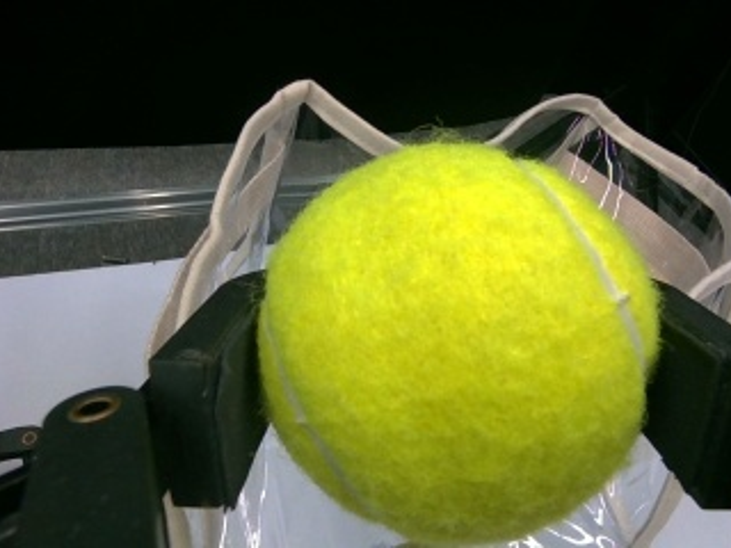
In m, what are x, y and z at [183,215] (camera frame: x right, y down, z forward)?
(-0.471, -0.153, 1.333)

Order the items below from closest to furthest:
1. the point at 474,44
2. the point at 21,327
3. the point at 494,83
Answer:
the point at 21,327
the point at 474,44
the point at 494,83

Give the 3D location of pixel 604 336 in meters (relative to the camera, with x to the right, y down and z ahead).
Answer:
(0.033, 0.009, 0.065)

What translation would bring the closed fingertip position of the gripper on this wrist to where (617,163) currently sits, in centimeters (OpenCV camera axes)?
(14.6, -7.8, 19.7)

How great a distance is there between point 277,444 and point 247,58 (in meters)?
0.896

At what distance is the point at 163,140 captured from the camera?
1.145m

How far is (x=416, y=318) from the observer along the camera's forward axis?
2.52 inches

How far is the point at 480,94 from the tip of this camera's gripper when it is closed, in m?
1.216

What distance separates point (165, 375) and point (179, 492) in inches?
0.70

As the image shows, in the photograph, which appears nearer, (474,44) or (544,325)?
(544,325)

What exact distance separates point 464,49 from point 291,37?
382mm

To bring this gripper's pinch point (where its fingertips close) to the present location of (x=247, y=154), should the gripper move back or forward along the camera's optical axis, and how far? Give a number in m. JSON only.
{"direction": "forward", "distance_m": 0.074}

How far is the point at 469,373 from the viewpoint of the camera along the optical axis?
0.207ft

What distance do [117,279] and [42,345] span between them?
0.063 metres

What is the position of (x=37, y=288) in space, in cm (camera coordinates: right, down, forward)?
(-22.8, 1.0, 36.2)

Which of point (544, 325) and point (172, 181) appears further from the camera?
point (172, 181)

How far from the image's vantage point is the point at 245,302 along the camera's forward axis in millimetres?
86

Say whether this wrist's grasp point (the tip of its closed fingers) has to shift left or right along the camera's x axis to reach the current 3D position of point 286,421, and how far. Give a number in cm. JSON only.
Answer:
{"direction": "left", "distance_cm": 2.9}

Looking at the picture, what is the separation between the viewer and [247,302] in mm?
86

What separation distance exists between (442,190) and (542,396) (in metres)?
0.031

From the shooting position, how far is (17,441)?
20.8 cm

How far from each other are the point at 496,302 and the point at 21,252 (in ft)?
4.655

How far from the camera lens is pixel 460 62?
111.7 centimetres

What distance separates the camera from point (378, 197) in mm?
73

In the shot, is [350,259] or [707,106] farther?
[707,106]

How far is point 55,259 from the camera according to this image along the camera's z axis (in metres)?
1.216

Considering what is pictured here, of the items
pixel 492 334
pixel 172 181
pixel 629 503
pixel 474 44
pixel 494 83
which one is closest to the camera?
pixel 492 334
